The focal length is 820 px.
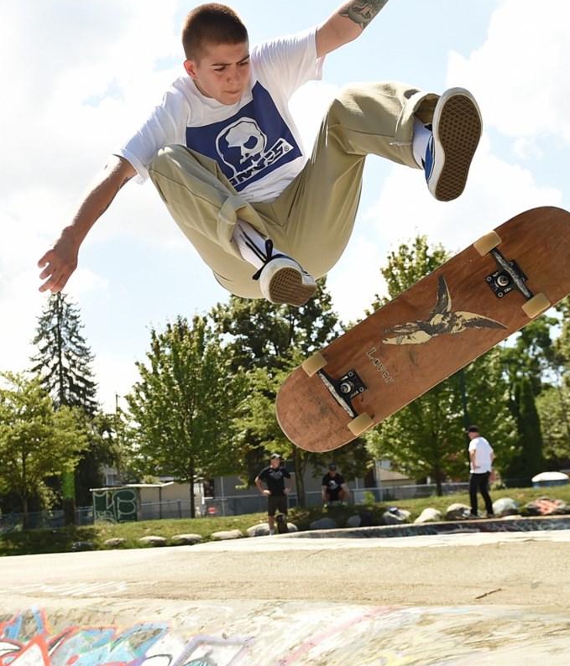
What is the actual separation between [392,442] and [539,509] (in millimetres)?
8230

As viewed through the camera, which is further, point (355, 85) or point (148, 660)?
point (148, 660)

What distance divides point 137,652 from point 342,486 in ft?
53.1

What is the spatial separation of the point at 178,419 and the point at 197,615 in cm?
2220

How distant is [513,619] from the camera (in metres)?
4.98

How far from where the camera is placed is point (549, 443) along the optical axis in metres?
56.4

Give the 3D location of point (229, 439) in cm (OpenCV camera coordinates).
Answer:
(-198, 381, 2950)

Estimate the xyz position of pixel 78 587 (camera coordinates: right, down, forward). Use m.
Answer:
(-2.42, 2.99, 9.68)

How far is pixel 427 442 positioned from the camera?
24687 mm

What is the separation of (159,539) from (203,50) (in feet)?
57.6

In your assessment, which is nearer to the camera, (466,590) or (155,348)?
(466,590)

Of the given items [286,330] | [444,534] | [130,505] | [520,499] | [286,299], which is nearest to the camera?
[286,299]

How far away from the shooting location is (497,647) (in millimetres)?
4333

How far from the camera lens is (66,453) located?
2644cm

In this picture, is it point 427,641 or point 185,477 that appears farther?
point 185,477

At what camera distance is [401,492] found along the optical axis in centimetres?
3309

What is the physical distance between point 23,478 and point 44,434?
4.80ft

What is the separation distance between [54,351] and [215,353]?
1310 inches

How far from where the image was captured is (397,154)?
404 cm

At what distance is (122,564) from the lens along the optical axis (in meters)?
11.9

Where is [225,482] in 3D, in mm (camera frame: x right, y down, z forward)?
(-3370, 8492, 46516)

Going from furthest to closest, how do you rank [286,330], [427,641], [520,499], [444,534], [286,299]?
[286,330], [520,499], [444,534], [427,641], [286,299]

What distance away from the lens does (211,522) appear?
22.1m
